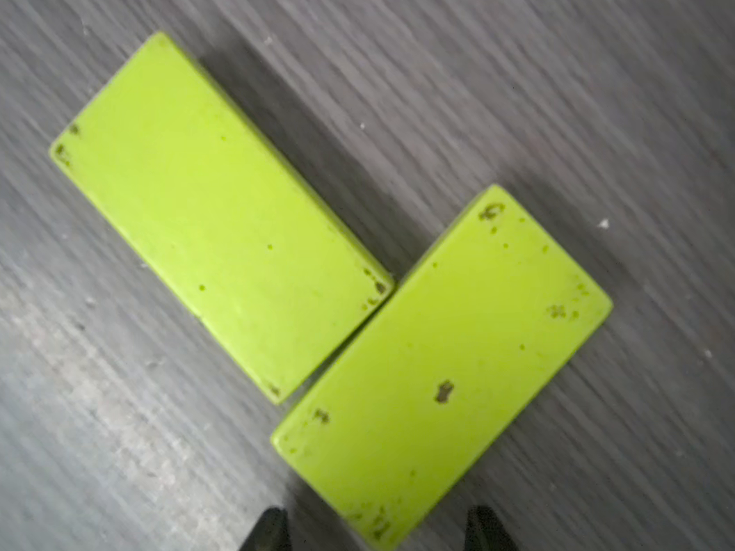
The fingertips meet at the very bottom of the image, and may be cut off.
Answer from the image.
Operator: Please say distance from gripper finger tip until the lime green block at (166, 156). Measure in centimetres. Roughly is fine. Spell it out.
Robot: Eight centimetres.
